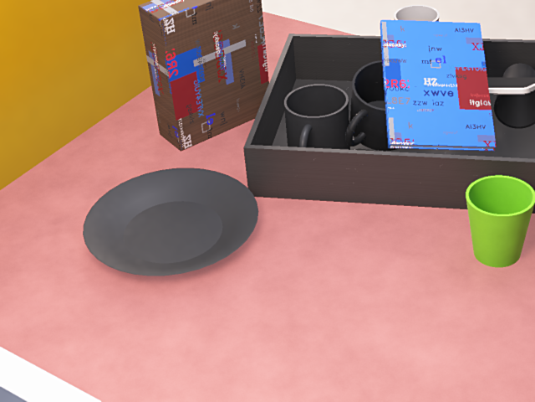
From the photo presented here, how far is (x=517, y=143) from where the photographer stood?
1394mm

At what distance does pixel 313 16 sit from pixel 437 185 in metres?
2.028

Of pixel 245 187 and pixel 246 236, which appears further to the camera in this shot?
pixel 245 187

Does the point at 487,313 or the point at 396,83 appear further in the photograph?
the point at 396,83

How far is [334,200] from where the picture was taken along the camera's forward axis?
132.8cm

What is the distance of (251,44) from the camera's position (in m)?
1.435

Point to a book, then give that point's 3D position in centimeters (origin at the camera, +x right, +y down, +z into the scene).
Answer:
(435, 85), at (21.4, -14.6, 134.2)

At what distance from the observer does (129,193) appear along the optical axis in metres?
1.351

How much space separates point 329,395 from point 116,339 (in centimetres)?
25.0

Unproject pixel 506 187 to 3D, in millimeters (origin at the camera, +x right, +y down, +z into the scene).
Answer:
(273, -16, 1207)

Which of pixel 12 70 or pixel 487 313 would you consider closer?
pixel 487 313

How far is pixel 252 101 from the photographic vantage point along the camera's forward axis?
1.483 metres

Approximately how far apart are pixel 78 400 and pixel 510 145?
3.153 feet

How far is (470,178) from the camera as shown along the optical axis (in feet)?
4.154

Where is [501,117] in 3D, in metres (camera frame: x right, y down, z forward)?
(0.315, -0.112, 1.422)

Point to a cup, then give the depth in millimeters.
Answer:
(517, 105), 1452 millimeters

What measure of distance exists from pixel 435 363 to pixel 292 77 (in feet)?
1.952

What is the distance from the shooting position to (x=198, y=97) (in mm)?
1424

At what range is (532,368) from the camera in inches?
42.28
